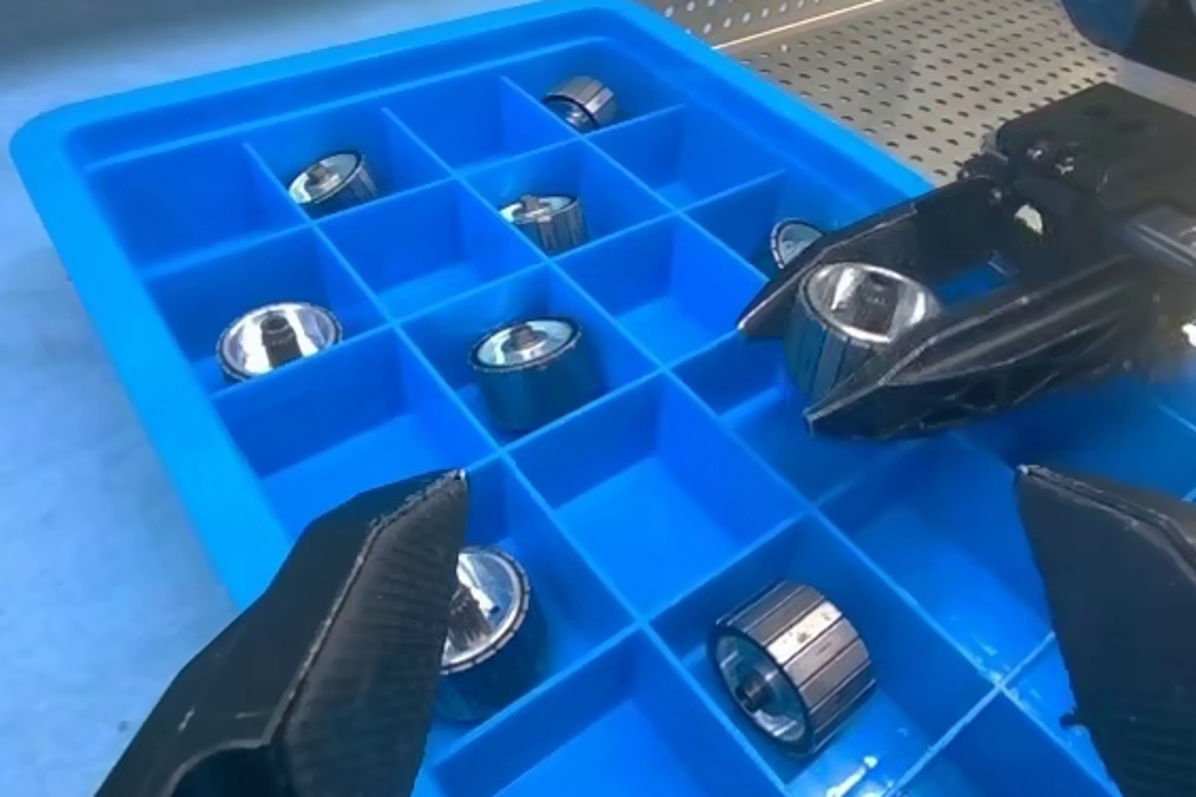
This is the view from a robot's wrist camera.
gripper opening for the metal roller at <793, 664>	3.2 centimetres
depth at the metal roller at <793, 664>	17.5 centimetres
